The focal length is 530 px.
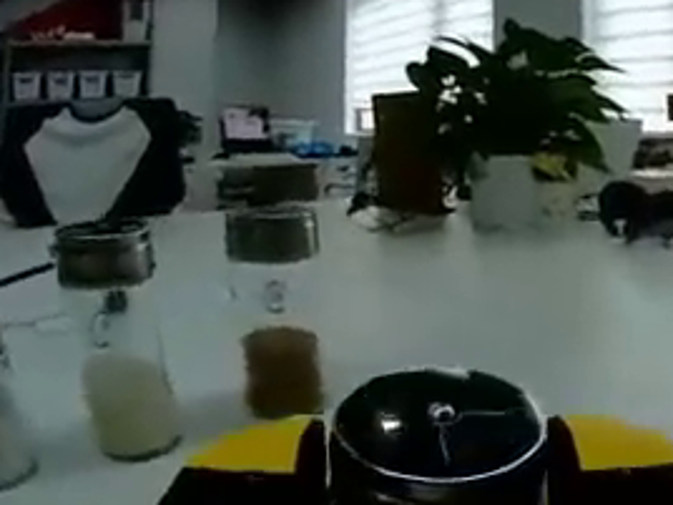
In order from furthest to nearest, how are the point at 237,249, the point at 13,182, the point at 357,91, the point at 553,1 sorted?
the point at 357,91
the point at 553,1
the point at 13,182
the point at 237,249

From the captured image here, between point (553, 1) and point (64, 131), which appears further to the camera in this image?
point (553, 1)

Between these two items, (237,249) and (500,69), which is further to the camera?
(500,69)

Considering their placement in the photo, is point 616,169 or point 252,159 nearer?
point 616,169

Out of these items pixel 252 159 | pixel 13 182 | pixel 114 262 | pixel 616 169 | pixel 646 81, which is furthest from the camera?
pixel 252 159

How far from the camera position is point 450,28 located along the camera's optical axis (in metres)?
3.14

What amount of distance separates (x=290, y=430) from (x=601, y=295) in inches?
18.74

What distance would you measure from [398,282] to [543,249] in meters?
0.25

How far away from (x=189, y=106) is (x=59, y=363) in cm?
488.2

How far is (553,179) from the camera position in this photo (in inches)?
31.70

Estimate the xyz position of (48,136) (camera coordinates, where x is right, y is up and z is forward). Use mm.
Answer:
(-673, 236, 1066)

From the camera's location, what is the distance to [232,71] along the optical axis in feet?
16.50

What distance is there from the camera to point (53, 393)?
32.0 cm

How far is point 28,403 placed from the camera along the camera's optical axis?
0.995 feet

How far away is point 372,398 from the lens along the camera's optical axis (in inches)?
4.17

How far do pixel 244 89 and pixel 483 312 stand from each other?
5.07 meters

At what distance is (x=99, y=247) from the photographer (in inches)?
9.23

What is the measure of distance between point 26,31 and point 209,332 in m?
5.19

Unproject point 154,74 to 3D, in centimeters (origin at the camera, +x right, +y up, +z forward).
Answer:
(-179.9, 162.0, 464.2)

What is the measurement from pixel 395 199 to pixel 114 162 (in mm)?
626

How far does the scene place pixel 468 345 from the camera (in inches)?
15.92

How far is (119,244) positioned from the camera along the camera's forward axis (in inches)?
9.40

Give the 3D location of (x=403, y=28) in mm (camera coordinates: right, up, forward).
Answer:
(447, 1614, 3562)
